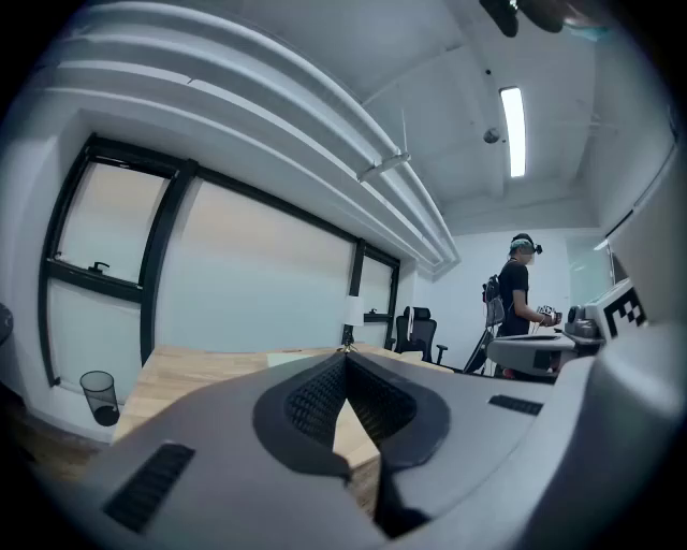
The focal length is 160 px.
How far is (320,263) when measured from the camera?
1.496 meters

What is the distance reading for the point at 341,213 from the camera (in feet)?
4.196

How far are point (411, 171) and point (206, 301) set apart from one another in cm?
163.4

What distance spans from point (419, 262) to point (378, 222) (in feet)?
3.621

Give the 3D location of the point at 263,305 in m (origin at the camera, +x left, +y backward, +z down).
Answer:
(0.610, -1.141, 0.229)

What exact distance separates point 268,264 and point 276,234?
0.810 feet

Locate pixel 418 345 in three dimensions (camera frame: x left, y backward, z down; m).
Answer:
(-0.886, -1.772, 0.846)

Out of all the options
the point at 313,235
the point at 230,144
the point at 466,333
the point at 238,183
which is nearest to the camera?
the point at 230,144

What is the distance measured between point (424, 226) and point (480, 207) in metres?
1.936

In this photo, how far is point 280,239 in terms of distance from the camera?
123.3cm

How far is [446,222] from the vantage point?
110.41 inches

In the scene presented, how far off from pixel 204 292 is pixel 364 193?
4.683 feet

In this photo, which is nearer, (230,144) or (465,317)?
(230,144)

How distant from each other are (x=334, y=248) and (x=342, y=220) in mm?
312

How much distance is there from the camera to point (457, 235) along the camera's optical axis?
2617 mm

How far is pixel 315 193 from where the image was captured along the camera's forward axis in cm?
107.1

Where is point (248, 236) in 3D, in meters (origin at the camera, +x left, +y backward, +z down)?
(0.696, -1.064, -0.279)

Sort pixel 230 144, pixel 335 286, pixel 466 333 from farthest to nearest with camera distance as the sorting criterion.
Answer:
pixel 466 333 > pixel 335 286 > pixel 230 144

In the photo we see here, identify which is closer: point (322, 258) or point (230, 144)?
point (230, 144)

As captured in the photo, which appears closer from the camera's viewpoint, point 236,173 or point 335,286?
point 236,173

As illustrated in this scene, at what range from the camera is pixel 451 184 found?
2214 millimetres

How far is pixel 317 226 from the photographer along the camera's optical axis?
4.792 feet

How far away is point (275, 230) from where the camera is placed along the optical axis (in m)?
1.203
